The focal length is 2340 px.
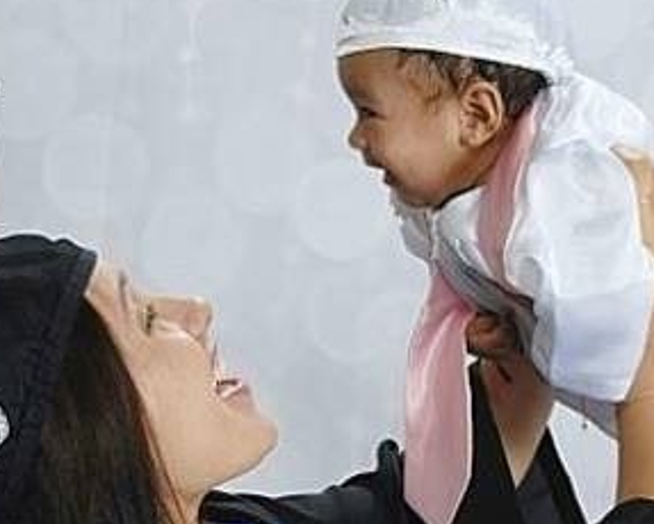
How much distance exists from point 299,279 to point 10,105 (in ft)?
0.85

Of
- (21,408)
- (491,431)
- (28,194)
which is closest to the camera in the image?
(21,408)

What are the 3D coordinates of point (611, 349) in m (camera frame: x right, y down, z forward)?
(0.15, 0.05, 1.26)

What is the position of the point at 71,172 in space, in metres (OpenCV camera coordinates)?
(-0.19, -0.07, 1.79)

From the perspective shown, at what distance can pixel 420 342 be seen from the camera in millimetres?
1399

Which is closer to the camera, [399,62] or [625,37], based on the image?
[399,62]

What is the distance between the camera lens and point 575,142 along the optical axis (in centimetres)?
130

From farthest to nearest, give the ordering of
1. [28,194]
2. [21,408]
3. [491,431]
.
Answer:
[28,194], [491,431], [21,408]

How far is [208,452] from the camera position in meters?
1.23

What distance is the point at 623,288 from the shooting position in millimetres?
1250

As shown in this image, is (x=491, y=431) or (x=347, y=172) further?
(x=347, y=172)

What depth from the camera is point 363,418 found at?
1846mm

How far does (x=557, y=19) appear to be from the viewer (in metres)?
1.36

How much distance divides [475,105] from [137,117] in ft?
1.68

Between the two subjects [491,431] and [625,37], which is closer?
[491,431]

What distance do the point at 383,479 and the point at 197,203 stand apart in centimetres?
39

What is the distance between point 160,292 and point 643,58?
443mm

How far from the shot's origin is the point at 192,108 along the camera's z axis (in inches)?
71.2

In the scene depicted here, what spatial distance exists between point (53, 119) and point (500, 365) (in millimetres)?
479

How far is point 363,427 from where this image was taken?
6.06 ft

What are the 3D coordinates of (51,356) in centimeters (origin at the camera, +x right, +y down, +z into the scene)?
(-14, 5, 116)

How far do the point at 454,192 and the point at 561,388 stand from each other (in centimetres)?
13

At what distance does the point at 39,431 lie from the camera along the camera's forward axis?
116cm
